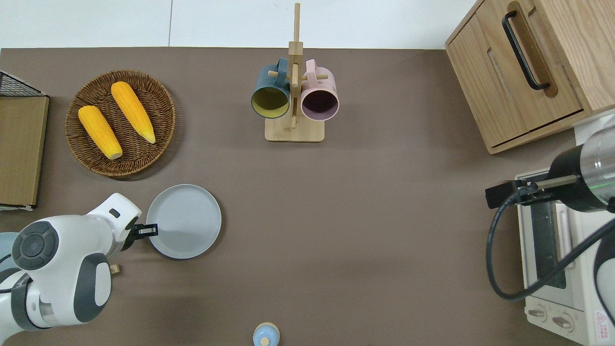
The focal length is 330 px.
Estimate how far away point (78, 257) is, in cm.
52.2
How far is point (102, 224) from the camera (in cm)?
60.1
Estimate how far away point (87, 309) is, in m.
0.52
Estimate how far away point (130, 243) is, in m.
0.70
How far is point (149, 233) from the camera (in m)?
0.75
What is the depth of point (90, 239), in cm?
54.8
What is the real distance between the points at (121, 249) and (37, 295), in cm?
18.0
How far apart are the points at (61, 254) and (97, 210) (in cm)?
15.1
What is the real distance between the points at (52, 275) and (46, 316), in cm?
7.0
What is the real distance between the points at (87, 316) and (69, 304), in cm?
3.7
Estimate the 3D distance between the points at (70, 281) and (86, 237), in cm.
6.8
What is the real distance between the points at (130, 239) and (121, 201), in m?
0.10
